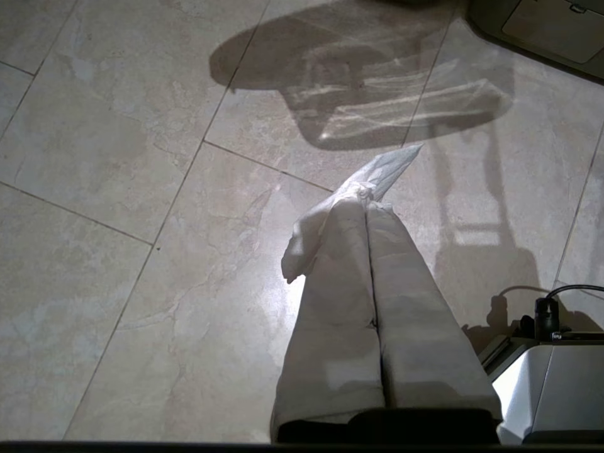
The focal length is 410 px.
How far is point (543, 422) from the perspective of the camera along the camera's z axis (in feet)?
1.46

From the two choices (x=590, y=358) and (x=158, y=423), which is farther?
(x=158, y=423)

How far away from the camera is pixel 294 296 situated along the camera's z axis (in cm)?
73.8

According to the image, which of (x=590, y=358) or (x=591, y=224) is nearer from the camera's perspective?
(x=590, y=358)

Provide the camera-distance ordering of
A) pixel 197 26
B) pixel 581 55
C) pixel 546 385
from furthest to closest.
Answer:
pixel 197 26 → pixel 581 55 → pixel 546 385

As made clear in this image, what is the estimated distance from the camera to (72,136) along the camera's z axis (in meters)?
0.81

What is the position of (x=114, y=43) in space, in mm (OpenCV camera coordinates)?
(-364, -358, 829)

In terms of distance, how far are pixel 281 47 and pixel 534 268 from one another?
63.7 cm

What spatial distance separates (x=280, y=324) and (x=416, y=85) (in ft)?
1.71

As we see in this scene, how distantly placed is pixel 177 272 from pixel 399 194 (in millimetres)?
432

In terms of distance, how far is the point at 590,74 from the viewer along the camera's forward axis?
0.76 metres

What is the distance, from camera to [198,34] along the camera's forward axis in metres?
0.82

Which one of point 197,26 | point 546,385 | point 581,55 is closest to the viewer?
point 546,385

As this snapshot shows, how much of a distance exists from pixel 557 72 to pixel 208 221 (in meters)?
0.73

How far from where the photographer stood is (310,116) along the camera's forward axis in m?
0.79

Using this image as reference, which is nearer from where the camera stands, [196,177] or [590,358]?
[590,358]

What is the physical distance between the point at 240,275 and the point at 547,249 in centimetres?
56.7

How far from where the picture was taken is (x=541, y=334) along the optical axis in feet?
1.64

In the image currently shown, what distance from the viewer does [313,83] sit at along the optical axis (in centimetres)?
79.8

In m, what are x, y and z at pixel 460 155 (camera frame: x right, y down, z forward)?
(0.301, -0.134, 0.765)

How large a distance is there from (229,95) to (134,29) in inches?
9.28

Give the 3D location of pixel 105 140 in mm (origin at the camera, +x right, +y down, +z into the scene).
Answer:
(-370, -162, 803)

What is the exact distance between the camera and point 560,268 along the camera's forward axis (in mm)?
725
